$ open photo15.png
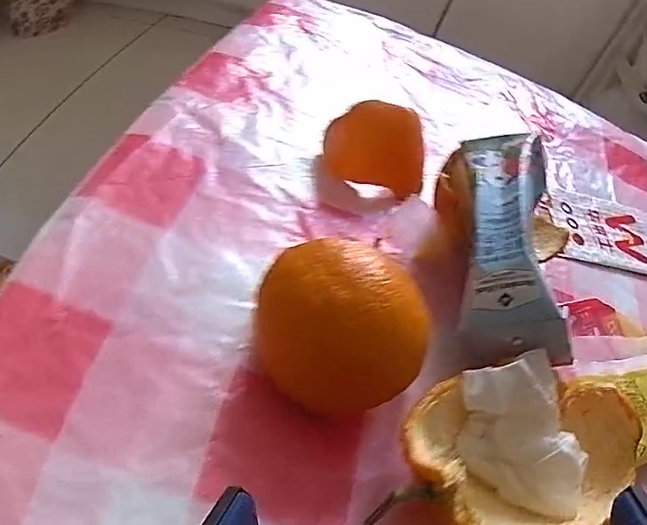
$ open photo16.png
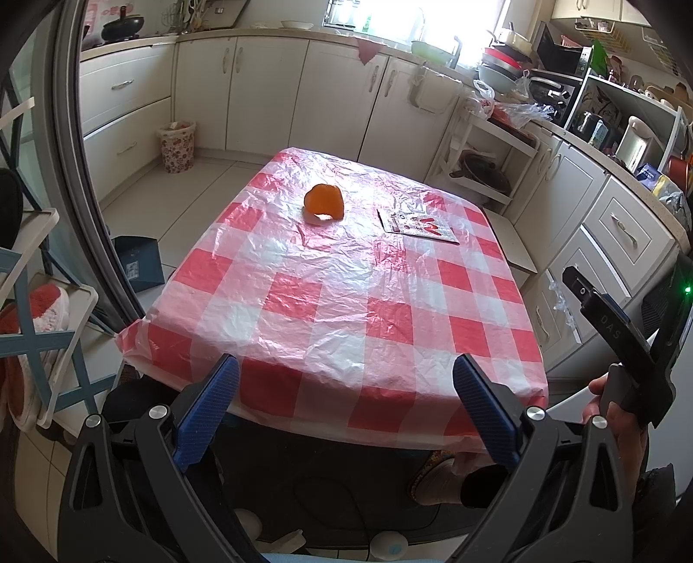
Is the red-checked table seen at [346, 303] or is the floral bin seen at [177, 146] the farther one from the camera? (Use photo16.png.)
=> floral bin
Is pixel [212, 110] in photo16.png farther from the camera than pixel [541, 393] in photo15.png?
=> Yes.
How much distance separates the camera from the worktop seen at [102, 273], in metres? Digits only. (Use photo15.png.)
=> 0.224
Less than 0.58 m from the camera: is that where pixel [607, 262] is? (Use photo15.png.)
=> Yes.
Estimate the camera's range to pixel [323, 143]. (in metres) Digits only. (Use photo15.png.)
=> 0.314
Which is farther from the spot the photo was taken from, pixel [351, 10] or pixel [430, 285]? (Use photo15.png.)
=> pixel [351, 10]
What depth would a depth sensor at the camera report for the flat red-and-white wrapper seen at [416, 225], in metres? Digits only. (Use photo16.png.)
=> 0.449
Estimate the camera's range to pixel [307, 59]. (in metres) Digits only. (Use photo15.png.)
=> 0.392
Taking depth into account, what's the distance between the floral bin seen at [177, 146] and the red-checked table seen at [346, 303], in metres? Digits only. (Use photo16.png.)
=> 1.357
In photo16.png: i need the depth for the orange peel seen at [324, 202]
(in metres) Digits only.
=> 0.397
